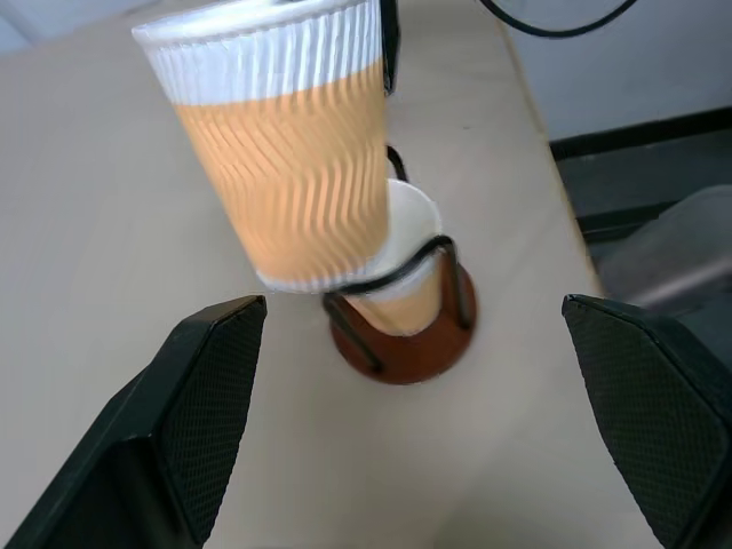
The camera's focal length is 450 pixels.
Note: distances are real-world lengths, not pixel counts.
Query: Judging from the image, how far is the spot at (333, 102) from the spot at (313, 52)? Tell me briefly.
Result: Approximately 1.4 centimeters.
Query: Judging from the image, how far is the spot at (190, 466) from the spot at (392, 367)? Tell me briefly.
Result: Approximately 23.4 centimeters.
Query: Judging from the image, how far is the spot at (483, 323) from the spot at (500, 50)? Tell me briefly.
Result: Approximately 26.7 centimeters.
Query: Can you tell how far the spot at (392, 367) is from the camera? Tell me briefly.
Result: 29.3 centimeters.
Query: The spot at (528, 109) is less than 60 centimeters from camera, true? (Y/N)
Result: Y
